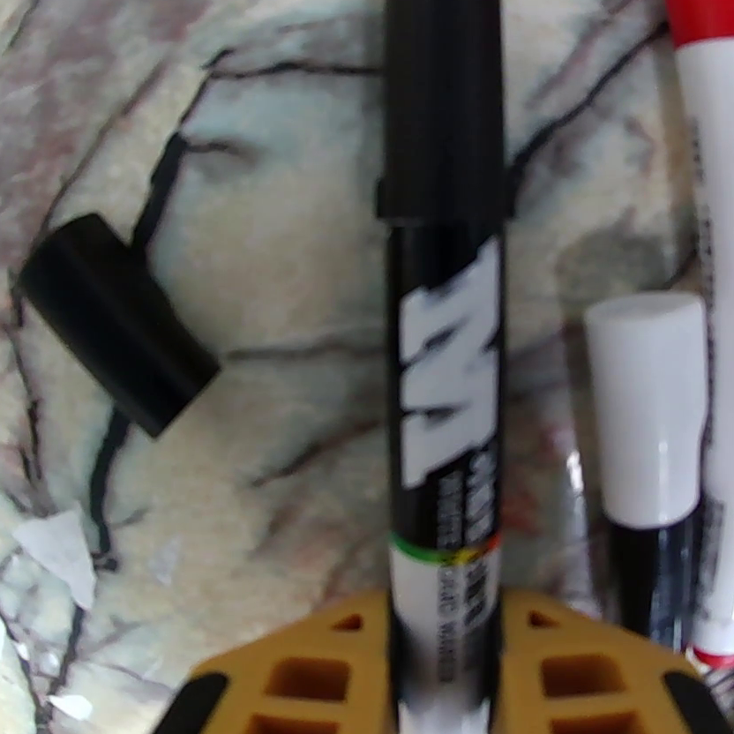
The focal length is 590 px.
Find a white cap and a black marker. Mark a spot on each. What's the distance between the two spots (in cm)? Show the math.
White cap: pixel (647, 340), depth ~ 7.2 cm
Black marker: pixel (443, 203), depth ~ 6.4 cm
Difference across the image ~ 3.0 cm
Depth difference = 7.2 - 6.4 = 0.8 cm
Total distance = sqrt(difference across the image**2 + depth difference**2) = sqrt(3.0**2 + 0.8**2) = 3.1 cm
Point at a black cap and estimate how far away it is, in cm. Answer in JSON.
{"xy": [93, 288], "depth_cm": 6.8}
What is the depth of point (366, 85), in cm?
7.6
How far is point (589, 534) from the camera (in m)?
0.092
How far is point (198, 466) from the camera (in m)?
0.085
